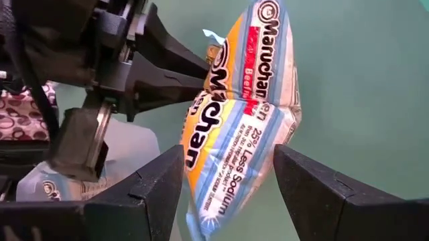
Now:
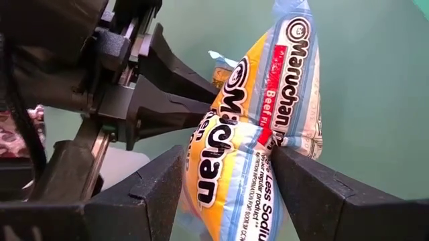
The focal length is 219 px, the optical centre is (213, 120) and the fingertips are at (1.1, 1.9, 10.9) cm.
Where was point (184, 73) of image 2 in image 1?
[178, 51]
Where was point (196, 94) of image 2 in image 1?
[189, 69]
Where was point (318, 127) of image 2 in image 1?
[294, 96]
